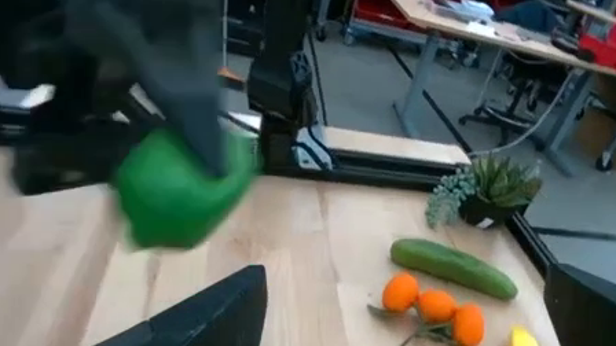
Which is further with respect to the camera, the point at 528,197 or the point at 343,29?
the point at 343,29

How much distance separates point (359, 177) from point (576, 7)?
11.267 ft

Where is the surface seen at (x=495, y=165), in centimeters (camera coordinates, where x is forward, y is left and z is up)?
(59.0, -26.0, 1.1)

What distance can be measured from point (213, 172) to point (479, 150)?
2971 millimetres

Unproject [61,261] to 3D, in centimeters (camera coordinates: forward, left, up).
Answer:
(45.7, 23.9, -8.8)

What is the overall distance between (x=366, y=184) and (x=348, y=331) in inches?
11.27

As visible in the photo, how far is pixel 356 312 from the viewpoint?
464mm

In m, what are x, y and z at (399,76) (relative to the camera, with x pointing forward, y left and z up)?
(3.838, -0.801, 0.835)

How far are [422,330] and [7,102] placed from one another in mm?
608

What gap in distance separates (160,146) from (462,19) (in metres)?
2.716

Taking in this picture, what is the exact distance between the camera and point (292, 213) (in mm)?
589

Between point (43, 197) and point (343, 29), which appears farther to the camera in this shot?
point (343, 29)

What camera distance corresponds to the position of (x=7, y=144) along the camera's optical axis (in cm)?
59.7

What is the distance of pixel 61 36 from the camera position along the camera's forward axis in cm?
20.3

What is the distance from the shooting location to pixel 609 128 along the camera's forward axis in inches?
120.65

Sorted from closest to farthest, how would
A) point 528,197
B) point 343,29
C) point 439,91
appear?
1. point 528,197
2. point 439,91
3. point 343,29

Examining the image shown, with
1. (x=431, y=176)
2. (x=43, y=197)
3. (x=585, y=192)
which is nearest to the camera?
(x=43, y=197)

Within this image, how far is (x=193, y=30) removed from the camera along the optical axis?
0.195 meters

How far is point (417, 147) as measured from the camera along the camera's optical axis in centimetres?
81.2

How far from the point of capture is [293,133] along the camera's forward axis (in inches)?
25.24

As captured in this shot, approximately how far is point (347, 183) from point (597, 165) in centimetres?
322.4

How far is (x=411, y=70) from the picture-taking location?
4070 mm

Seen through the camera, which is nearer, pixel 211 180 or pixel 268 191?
pixel 211 180
